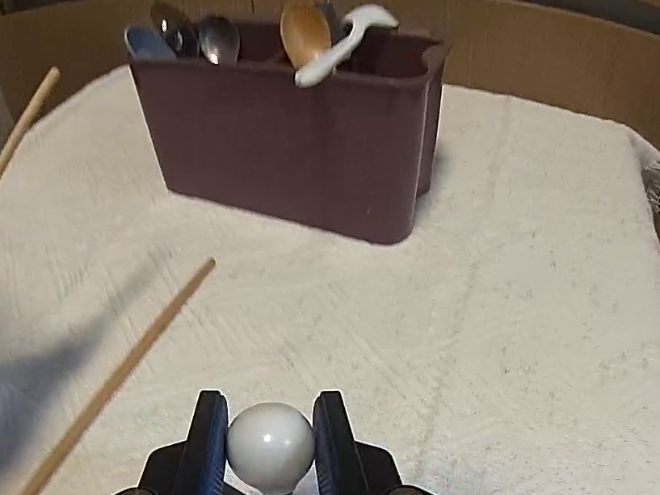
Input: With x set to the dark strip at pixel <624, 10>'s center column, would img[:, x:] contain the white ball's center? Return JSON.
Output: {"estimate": "no"}
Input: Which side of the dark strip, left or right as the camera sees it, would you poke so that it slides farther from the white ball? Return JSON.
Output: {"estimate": "left"}
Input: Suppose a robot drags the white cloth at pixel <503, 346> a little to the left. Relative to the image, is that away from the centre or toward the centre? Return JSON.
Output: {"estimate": "toward the centre"}
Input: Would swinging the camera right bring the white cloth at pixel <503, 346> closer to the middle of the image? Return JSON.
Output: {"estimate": "yes"}
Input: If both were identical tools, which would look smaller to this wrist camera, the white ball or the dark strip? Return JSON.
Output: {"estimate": "the dark strip"}
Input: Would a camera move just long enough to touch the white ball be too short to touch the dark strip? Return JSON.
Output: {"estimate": "yes"}
